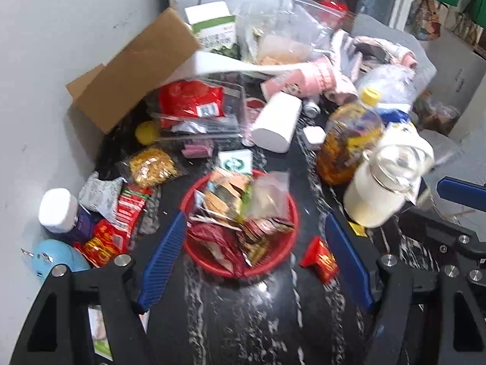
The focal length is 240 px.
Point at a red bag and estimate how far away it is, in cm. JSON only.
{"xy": [193, 100], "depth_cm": 47.6}
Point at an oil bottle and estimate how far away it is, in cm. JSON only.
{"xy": [351, 136], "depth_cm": 34.7}
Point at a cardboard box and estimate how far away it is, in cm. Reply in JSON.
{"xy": [135, 75], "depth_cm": 33.3}
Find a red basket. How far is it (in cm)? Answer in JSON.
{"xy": [295, 215], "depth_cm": 33.9}
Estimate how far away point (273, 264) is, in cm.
29.0
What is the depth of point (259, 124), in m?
0.473
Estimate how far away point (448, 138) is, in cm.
126.5
